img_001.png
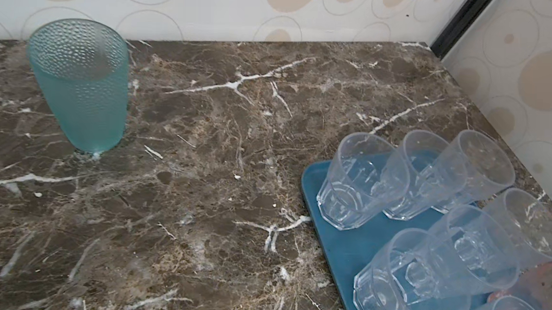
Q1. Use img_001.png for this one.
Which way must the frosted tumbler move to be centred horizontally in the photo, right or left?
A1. right

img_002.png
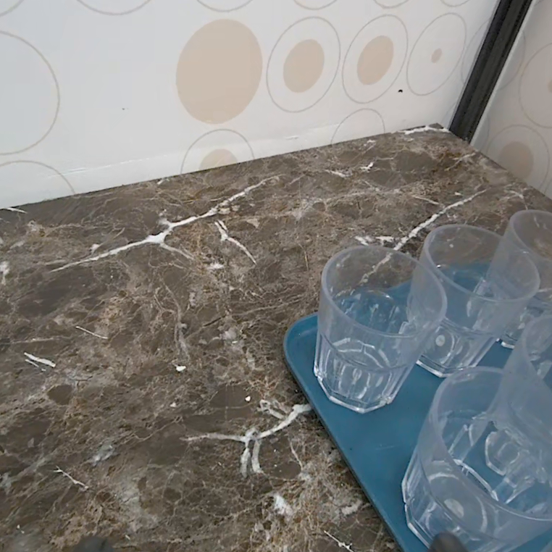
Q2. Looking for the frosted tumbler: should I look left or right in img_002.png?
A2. right

